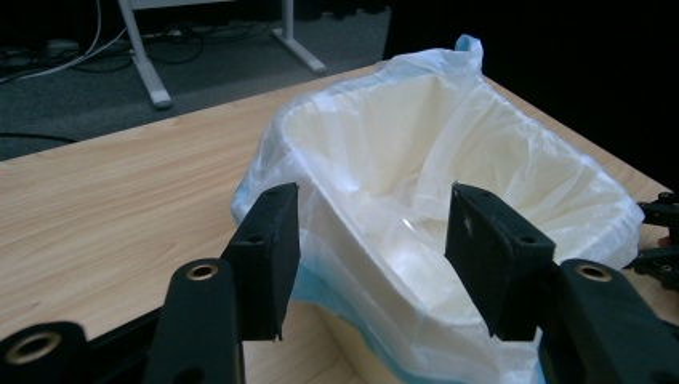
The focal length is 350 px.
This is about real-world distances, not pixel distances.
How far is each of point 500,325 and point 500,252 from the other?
0.02m

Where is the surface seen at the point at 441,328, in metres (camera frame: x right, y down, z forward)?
(0.039, 0.053, 0.133)

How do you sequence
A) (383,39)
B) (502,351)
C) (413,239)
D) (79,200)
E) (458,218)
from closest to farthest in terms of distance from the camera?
(458,218) < (502,351) < (413,239) < (79,200) < (383,39)

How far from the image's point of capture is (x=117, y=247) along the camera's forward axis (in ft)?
0.96

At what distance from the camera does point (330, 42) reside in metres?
1.99

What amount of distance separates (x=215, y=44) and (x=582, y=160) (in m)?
1.95

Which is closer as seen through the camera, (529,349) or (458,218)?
(458,218)

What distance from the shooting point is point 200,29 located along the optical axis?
1.90 meters

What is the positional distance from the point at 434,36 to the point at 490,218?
51.27 inches

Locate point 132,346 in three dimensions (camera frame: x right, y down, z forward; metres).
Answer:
(-0.037, 0.028, 0.062)

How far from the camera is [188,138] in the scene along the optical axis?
391 mm

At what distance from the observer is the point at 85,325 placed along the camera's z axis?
249mm

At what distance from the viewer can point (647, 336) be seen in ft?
0.17

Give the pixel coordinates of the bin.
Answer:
[449,200]

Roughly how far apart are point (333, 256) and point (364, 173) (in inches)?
4.09

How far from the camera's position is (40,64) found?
59.04 inches

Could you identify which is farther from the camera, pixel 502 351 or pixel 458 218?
pixel 502 351

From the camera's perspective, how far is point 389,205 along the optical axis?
0.29m
